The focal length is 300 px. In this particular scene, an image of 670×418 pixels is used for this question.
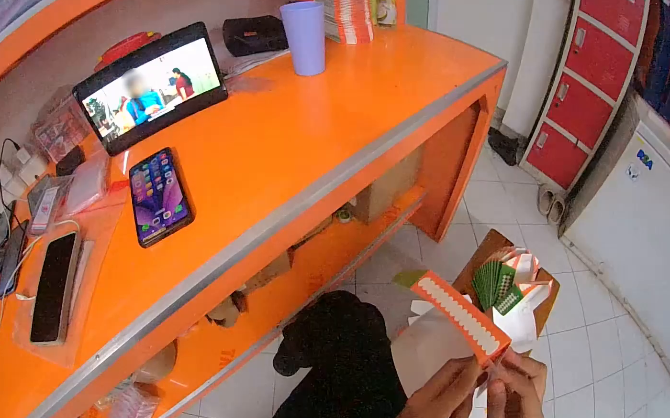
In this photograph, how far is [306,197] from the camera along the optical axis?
0.334m

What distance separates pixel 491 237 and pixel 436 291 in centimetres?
53.8

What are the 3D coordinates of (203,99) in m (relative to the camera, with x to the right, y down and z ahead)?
(-0.231, -0.206, 0.470)

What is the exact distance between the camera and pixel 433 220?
123.1 centimetres

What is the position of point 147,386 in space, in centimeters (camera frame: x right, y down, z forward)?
(-60.0, 56.8, 67.8)

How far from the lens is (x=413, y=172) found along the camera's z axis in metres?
1.114

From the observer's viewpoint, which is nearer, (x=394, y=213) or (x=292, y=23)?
(x=292, y=23)

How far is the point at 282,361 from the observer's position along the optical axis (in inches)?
27.61

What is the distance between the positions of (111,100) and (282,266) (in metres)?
0.750

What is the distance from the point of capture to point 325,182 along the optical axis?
351 millimetres

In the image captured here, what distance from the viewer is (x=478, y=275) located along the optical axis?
0.655 metres

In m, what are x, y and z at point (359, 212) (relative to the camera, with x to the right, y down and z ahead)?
(0.093, 0.011, 1.109)

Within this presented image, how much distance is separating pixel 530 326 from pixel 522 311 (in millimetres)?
49

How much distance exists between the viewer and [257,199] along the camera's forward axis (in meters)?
0.475

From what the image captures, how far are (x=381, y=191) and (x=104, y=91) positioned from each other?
935 millimetres

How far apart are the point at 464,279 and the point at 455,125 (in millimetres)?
603

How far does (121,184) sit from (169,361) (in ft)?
2.213

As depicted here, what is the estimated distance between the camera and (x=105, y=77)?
338 mm

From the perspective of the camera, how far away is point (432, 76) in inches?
44.95
